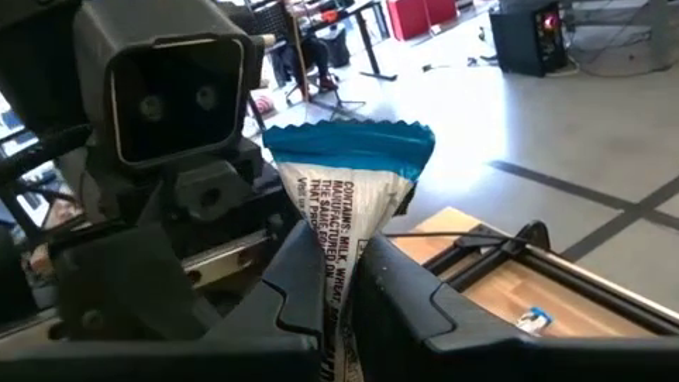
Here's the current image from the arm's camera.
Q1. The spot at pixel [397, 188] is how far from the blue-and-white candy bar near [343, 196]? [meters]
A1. 0.011 m

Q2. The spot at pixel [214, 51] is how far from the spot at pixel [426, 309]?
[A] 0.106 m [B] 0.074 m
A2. [A] 0.106 m

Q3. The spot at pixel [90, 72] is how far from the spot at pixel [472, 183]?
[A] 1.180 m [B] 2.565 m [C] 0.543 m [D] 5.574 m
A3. [B] 2.565 m

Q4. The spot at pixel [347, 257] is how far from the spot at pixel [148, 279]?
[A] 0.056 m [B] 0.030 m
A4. [A] 0.056 m

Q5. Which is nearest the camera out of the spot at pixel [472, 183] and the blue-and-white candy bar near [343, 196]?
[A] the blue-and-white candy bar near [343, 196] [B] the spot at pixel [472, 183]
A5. [A] the blue-and-white candy bar near [343, 196]

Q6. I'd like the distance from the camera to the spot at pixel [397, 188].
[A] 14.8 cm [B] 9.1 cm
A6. [B] 9.1 cm

